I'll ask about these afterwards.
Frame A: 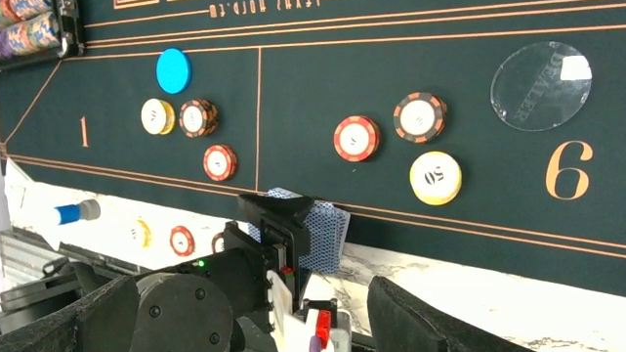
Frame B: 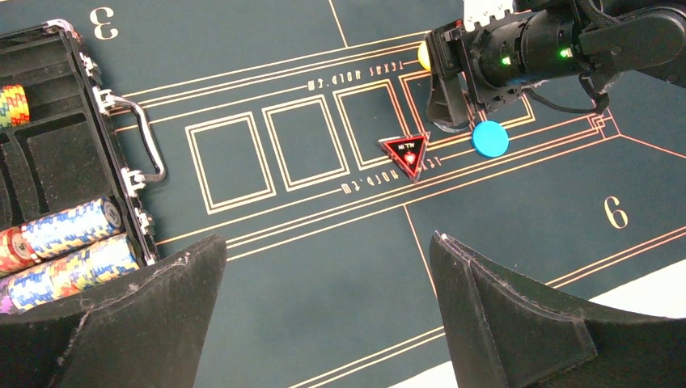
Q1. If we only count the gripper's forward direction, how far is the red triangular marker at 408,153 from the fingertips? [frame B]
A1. 241 mm

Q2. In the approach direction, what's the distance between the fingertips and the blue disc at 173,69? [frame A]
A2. 380 mm

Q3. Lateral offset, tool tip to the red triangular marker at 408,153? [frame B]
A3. Right by 87 mm

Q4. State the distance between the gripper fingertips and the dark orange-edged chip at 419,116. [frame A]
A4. 262 mm

